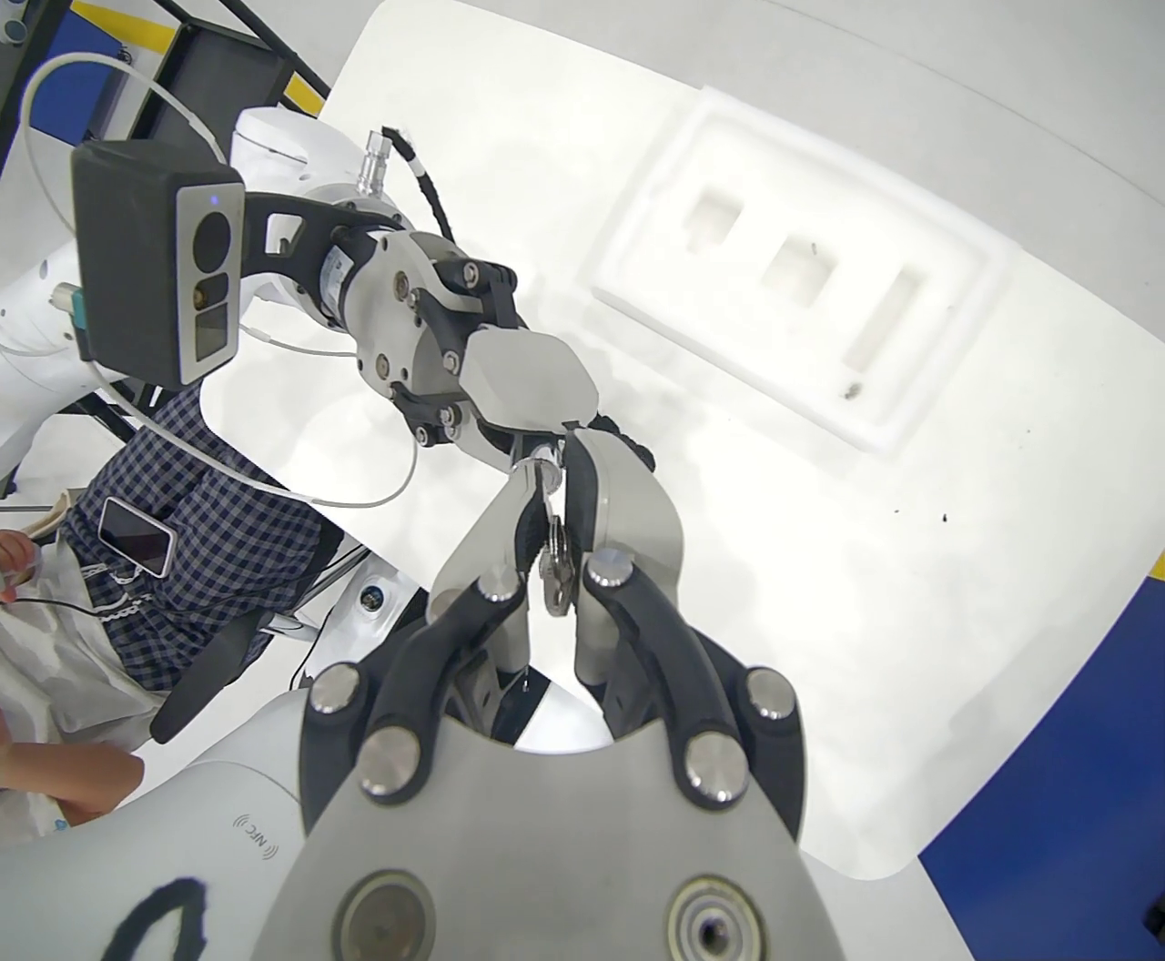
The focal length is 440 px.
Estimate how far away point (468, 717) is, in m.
0.07
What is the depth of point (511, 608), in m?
0.08
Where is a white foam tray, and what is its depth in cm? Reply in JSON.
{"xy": [815, 275], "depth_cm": 37.6}
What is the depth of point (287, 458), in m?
0.54
